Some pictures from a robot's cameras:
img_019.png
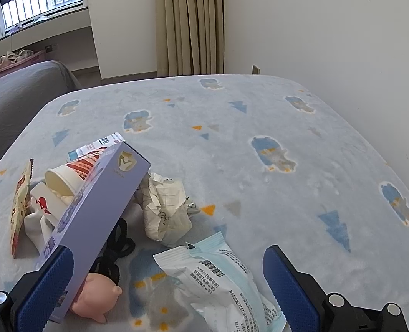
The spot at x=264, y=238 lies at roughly 21.9 centimetres from the camera.
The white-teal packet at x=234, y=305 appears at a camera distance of 13.1 centimetres.
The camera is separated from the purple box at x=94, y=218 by 15.2 centimetres.
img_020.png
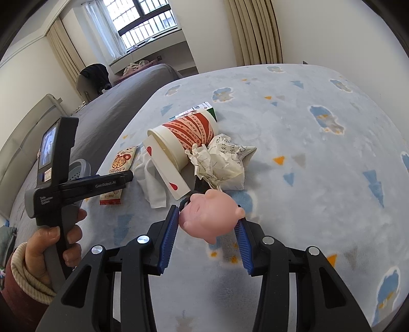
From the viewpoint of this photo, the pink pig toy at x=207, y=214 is 9.7 centimetres away.
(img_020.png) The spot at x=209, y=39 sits 131.7 centimetres from the camera.
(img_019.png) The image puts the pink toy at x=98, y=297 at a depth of 13.5 centimetres.
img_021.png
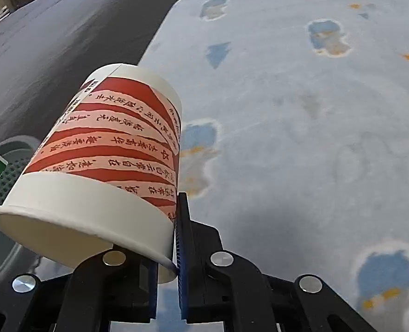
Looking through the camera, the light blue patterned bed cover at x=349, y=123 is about 23.2 centimetres away.
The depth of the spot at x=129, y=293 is 7.1 centimetres.
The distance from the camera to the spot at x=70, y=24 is 58.0 centimetres.
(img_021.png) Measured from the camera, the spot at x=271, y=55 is 31.2 centimetres away.
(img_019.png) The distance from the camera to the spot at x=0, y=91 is 61.4 centimetres.
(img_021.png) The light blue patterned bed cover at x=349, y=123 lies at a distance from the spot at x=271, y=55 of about 13.2 centimetres.
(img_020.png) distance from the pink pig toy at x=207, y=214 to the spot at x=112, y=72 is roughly 296.4 centimetres
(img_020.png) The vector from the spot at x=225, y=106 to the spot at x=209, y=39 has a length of 175.1 centimetres.
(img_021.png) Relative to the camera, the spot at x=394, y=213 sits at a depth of 17.8 centimetres.
